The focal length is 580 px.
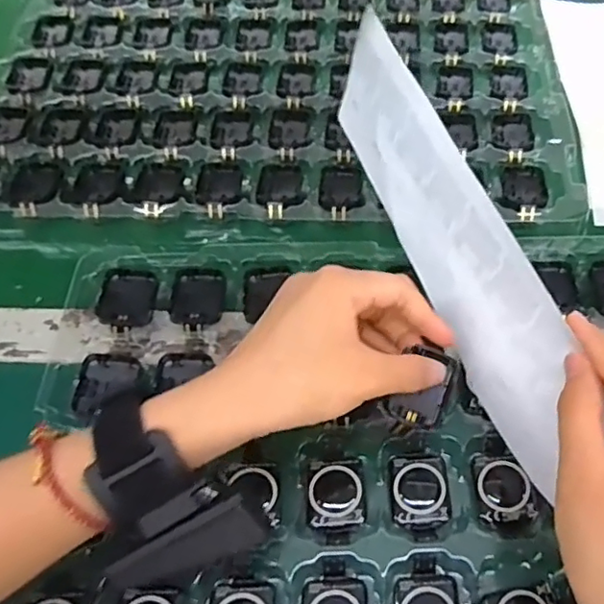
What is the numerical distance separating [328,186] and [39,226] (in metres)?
0.214

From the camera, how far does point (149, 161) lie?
481mm

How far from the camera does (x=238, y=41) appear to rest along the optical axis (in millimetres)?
562

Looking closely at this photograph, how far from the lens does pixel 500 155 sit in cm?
44.4

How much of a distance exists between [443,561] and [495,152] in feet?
1.014

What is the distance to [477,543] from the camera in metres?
0.295

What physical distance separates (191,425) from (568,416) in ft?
0.514

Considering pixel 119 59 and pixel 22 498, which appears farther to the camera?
pixel 119 59

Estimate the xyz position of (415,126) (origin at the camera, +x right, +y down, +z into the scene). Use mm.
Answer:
(65, -95, 316)

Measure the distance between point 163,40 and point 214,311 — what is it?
1.043 ft

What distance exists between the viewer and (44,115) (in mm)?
526

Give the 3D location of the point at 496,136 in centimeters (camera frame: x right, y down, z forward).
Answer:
(16.1, -13.3, 45.9)

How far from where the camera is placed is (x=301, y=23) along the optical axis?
0.571 meters

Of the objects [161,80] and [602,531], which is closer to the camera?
[602,531]

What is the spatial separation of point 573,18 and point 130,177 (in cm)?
44.3

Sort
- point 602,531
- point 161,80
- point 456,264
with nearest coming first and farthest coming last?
point 602,531 < point 456,264 < point 161,80

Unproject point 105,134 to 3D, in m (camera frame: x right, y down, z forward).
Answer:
(-0.152, -0.132, 0.506)

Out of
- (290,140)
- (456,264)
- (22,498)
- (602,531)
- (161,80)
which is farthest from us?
(161,80)

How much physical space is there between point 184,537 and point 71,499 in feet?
0.178

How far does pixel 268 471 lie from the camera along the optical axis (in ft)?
1.066

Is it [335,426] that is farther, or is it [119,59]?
[119,59]

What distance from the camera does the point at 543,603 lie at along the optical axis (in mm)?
266

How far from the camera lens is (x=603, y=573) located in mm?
199
